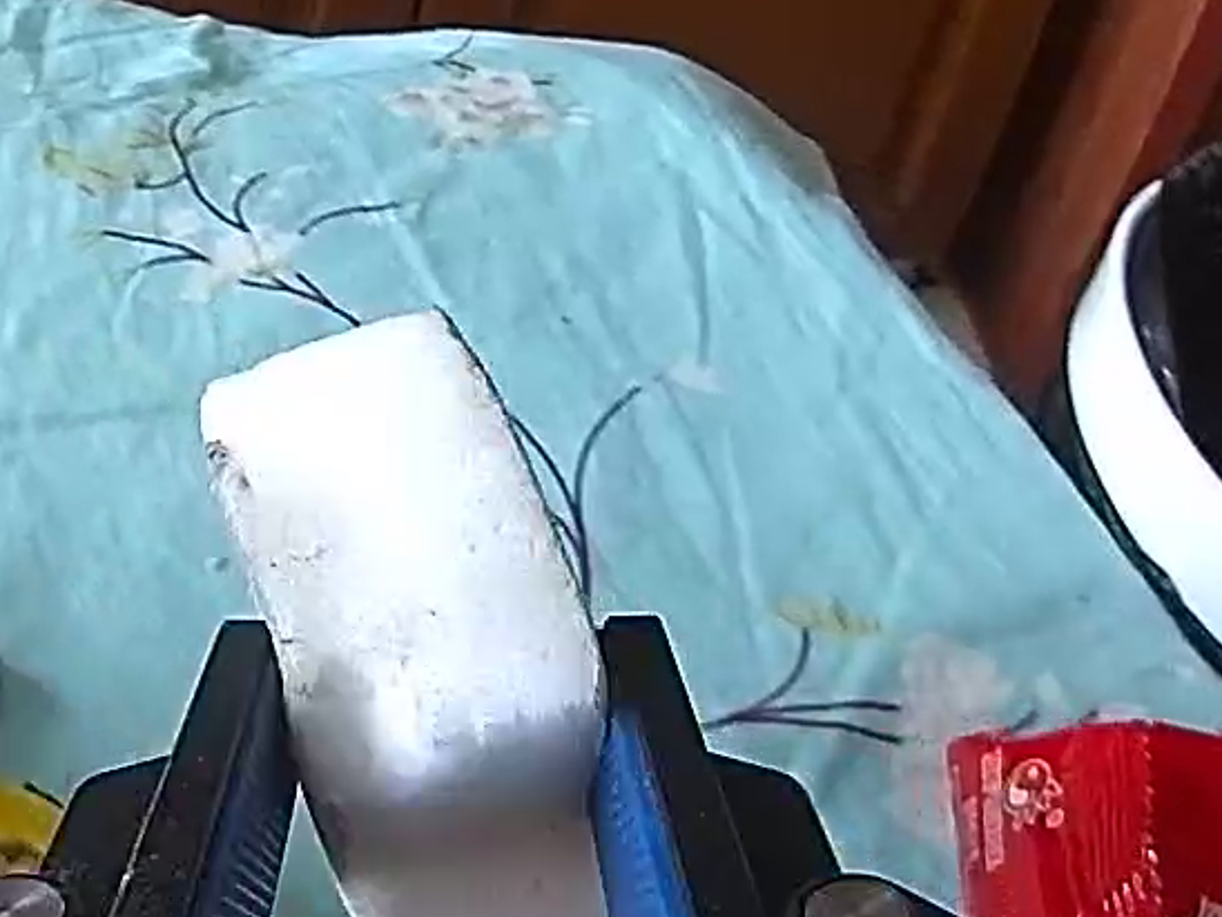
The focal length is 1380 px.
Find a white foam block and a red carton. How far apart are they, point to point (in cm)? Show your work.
White foam block: pixel (411, 581), depth ≈ 11.4 cm
Red carton: pixel (1131, 864), depth ≈ 15.0 cm
Gap in the image plane ≈ 10.4 cm
Depth gap = 15.0 − 11.4 = 3.6 cm
Total distance = √(gap in the image plane² + depth gap²) = √(10.4² + 3.6²) = 11.0 cm
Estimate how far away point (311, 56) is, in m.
0.477
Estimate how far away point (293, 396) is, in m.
0.128
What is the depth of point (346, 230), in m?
0.336
